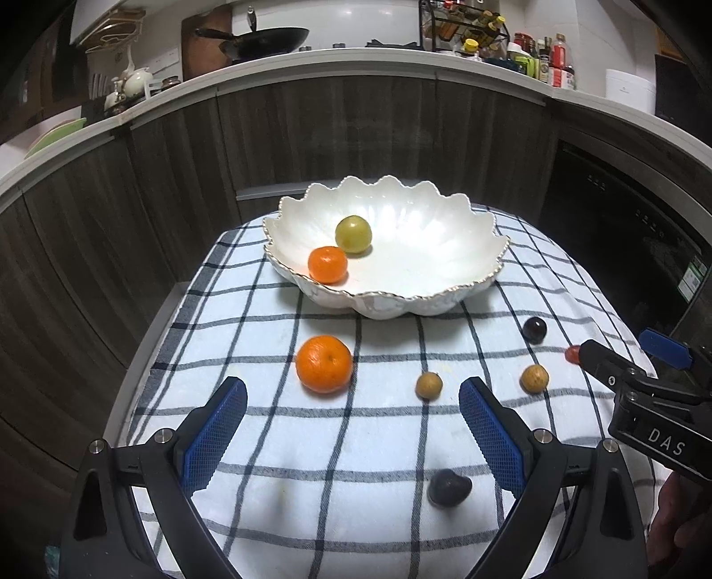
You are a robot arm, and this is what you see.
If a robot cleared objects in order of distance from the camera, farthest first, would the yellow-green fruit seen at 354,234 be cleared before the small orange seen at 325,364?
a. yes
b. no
a
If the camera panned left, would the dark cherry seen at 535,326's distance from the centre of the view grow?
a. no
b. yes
b
